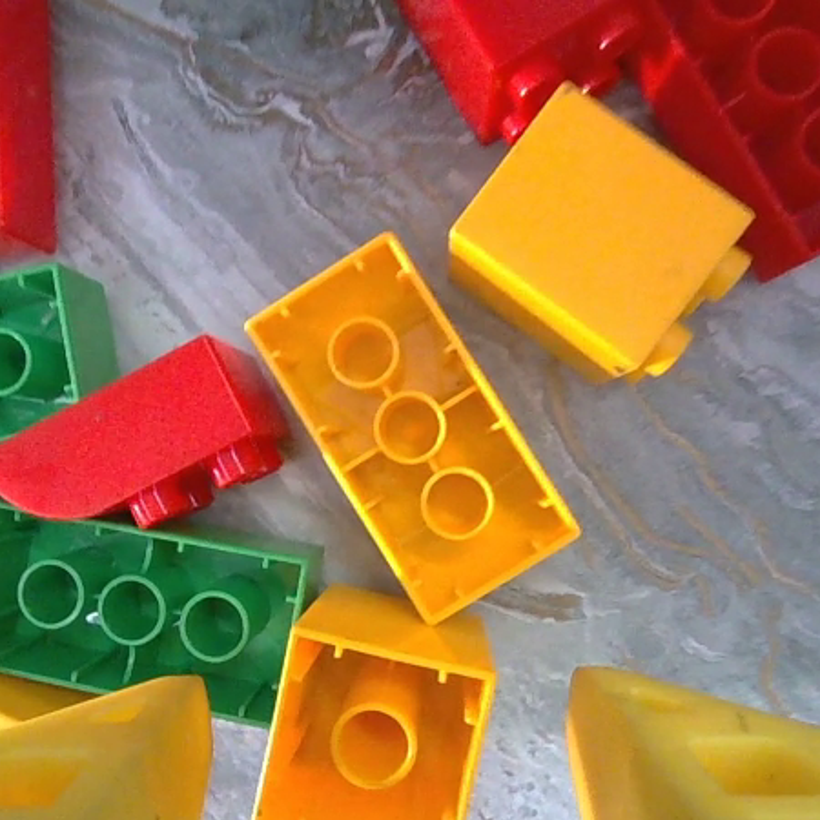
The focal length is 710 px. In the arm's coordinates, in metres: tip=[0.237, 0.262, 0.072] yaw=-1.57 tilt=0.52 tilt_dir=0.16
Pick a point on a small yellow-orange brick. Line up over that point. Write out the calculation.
Small yellow-orange brick: at (376, 748)
Where the gripper would land: (399, 673)
Offset right in the picture ≈ -0.005 m
Offset up in the picture ≈ -0.015 m
Picture right, in the arm's axes = (cos(yaw), sin(yaw)) = (cos(-1.57), sin(-1.57)) = (0.001, -1.000)
Picture up, in the arm's axes = (-sin(yaw), cos(yaw)) = (1.000, 0.001)
Move = offset right × picture right + offset up × picture up = -0.005 × (0.001, -1.000) + (-0.015) × (1.000, 0.001) = (-0.015, 0.005) m
New position = tip + move = (0.237, 0.262) + (-0.015, 0.005) = (0.222, 0.267) m
Length of the move = √((-0.015)² + 0.005²) = 0.016 m
Lined up before the move (within 0.02 m)? 0.016 < 0.02, so yes
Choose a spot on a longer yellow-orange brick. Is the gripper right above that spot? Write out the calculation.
Longer yellow-orange brick: at (414, 425)
Where the gripper would land: (399, 673)
Offset right in the picture ≈ 0.002 m
Offset up in the picture ≈ 0.040 m
Picture right, in the arm's axes = (cos(yaw), sin(yaw)) = (cos(-1.57), sin(-1.57)) = (0.001, -1.000)
Picture up, in the arm's axes = (-sin(yaw), cos(yaw)) = (1.000, 0.001)
Move = offset right × picture right + offset up × picture up = 0.002 × (0.001, -1.000) + 0.040 × (1.000, 0.001) = (0.040, -0.002) m
New position = tip + move = (0.237, 0.262) + (0.040, -0.002) = (0.277, 0.260) m
Length of the move = √(0.040² + (-0.002)²) = 0.040 m
Lined up (within 0.02 m)? 0.040 ≥ 0.02, so no
